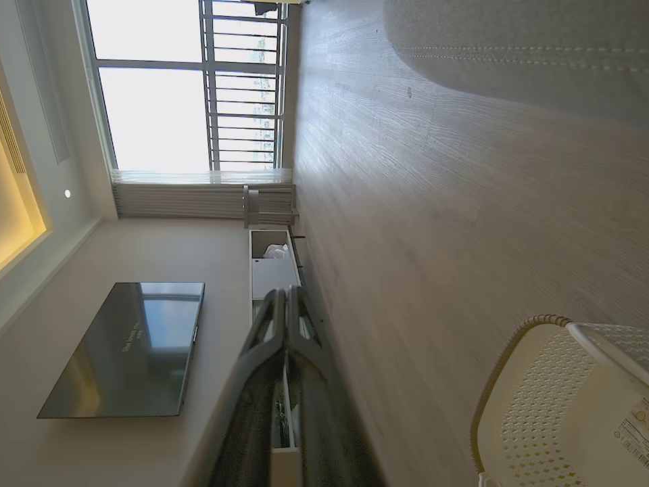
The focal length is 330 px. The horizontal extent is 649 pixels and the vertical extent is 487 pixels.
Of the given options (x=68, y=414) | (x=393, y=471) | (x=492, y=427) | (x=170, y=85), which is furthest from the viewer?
(x=170, y=85)

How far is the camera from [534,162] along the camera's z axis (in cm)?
60.3

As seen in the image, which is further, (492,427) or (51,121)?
(51,121)

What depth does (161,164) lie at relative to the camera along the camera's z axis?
11.009 ft

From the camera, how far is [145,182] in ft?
10.379

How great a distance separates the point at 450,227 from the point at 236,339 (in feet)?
5.385

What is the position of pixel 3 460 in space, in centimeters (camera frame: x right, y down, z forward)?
(-147.4, 100.7, 132.8)

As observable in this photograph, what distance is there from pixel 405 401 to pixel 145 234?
9.465 ft

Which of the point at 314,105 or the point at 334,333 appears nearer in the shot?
the point at 334,333

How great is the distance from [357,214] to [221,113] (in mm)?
2422

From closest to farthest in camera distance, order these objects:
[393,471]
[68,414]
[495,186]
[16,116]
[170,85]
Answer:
[495,186], [393,471], [68,414], [16,116], [170,85]

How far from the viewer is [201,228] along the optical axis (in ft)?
10.721

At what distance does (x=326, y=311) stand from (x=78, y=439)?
147.3cm

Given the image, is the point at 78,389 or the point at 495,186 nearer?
the point at 495,186

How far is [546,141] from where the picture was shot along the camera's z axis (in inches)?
22.68

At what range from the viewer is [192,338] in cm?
198.5

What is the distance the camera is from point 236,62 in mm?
3086

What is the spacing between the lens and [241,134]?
3398 millimetres

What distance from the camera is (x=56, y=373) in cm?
174.6

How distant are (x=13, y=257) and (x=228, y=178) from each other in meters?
1.925

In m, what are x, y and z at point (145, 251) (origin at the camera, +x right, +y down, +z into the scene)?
(-1.612, 0.078, 2.847)

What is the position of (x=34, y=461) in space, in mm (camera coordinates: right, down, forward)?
(-1328, 1009, 1350)

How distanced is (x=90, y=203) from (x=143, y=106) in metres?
1.148
